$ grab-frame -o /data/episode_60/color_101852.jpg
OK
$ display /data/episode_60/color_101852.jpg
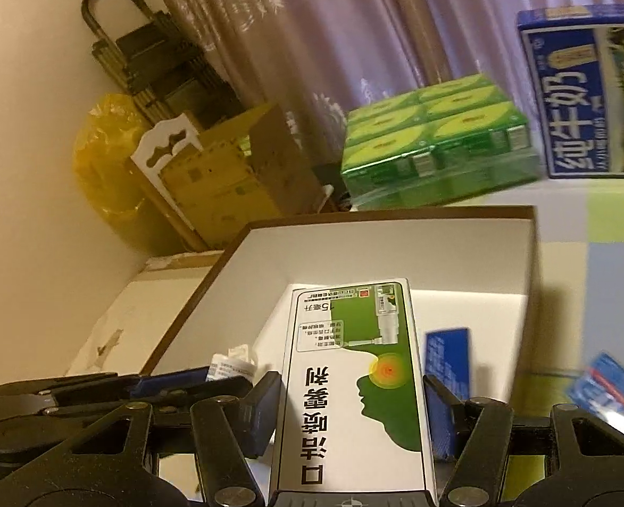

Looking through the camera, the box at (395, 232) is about 40 centimeters away.
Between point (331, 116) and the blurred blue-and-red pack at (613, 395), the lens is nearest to the blurred blue-and-red pack at (613, 395).
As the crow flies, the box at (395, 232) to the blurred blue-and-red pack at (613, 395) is 26 centimeters.
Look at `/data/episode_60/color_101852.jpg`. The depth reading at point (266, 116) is 116 centimeters.
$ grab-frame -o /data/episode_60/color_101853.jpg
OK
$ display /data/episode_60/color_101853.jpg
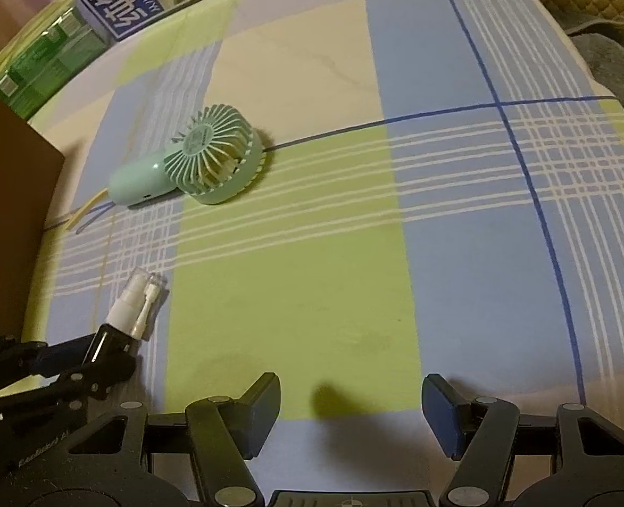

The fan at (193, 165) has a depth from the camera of 24 centimeters.
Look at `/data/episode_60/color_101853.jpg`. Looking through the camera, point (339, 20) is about 32 centimeters away.
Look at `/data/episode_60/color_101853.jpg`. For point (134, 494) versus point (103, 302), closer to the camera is point (134, 494).
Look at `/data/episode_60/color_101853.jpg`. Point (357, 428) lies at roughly 18 centimeters from the camera.
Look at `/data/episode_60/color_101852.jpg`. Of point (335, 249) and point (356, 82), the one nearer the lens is point (335, 249).
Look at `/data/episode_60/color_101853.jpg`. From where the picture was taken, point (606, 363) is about 15 centimeters away.
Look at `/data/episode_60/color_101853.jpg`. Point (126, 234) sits 29 centimeters from the camera.
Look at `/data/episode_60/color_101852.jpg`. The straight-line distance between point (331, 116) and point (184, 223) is 82 centimeters.
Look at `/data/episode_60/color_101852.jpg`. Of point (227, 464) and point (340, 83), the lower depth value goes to point (227, 464).
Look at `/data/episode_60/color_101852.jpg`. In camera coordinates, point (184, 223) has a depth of 141 centimeters.
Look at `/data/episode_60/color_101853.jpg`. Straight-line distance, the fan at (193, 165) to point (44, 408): 17 centimeters.
